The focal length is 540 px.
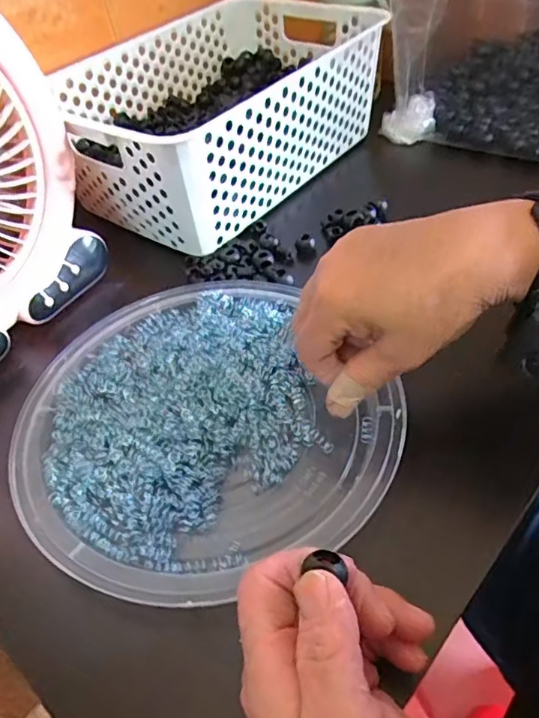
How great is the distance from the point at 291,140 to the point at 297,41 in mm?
208

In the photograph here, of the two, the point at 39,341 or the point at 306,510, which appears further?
the point at 39,341

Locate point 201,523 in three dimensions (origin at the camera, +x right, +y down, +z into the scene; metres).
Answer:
(-0.038, 0.091, 0.293)

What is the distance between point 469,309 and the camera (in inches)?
10.29

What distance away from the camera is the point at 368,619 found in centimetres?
21.4

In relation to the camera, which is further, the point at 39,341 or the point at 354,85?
the point at 354,85

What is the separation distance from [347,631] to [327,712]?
0.085 feet

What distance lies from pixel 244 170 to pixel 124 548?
305mm

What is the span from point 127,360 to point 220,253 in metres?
0.136

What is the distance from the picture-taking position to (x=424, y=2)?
59.6 cm

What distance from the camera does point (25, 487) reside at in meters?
0.311

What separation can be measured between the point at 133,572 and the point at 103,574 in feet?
0.048

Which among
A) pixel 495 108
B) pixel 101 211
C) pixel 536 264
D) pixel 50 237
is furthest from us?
pixel 495 108

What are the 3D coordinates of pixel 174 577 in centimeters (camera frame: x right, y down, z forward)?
(-4.8, 11.1, 27.1)

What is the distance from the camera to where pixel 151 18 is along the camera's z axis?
0.592 meters

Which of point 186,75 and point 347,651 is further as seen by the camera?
point 186,75

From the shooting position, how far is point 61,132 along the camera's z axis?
0.414m

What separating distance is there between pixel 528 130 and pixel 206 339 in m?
0.406

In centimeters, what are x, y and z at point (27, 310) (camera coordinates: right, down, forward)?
(-18.3, -3.6, 41.0)

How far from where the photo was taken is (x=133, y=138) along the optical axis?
0.388 metres

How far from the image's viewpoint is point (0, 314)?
397mm

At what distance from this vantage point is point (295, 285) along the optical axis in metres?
0.418

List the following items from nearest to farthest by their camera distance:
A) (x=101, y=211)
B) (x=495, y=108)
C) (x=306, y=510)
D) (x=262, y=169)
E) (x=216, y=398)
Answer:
(x=306, y=510), (x=216, y=398), (x=262, y=169), (x=101, y=211), (x=495, y=108)
